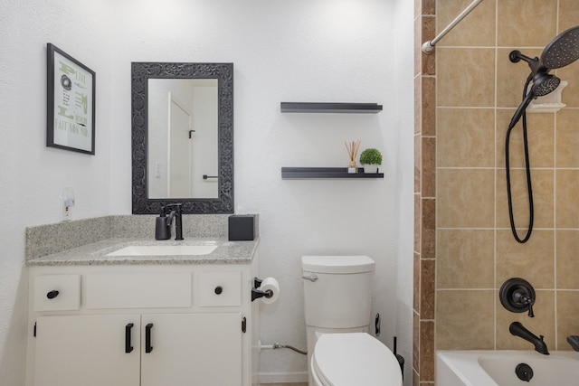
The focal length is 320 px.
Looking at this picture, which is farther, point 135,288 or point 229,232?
point 229,232

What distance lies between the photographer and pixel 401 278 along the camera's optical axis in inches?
75.0

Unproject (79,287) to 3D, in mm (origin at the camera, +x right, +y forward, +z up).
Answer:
(-856, 1314, -383)

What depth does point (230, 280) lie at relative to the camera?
136cm

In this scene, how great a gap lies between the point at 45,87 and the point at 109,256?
81 cm

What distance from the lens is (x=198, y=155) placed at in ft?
6.37

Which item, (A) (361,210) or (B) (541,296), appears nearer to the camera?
(B) (541,296)

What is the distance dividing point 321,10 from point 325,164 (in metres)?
0.96

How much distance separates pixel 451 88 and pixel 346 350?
4.33ft

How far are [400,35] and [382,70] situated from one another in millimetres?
207

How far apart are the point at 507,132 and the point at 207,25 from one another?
176cm

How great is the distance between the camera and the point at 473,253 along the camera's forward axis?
1.57m

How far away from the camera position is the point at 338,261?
1.80 meters

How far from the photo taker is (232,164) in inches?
77.0

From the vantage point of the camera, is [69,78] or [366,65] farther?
[366,65]

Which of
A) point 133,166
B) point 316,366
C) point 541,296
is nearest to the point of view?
point 316,366

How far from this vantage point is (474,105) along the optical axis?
5.12ft

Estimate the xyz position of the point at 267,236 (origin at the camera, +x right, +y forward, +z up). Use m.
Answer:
(-0.14, 2.01, -0.27)

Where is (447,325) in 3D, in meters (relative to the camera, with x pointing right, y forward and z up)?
(0.77, 1.57, -0.64)

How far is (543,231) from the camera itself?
5.13 ft

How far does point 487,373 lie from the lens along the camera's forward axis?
4.58ft

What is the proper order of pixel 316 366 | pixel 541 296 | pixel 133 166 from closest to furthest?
pixel 316 366, pixel 541 296, pixel 133 166

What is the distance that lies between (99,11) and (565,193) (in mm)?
2644
